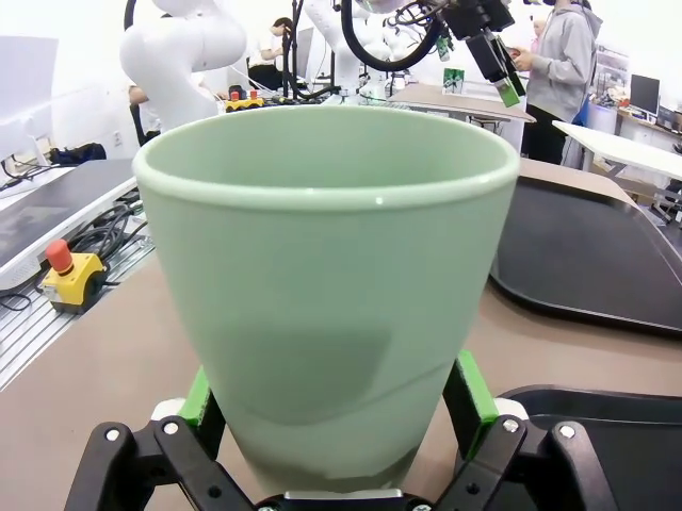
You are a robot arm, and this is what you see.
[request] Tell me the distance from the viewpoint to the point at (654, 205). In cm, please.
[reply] 233 cm.
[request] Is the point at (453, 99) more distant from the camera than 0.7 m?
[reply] Yes.
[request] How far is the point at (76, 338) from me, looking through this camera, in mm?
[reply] 244 mm.
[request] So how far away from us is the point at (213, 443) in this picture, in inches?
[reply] 4 in.
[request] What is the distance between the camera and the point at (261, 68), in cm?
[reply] 386 cm.
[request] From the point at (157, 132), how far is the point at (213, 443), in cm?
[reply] 250 cm.
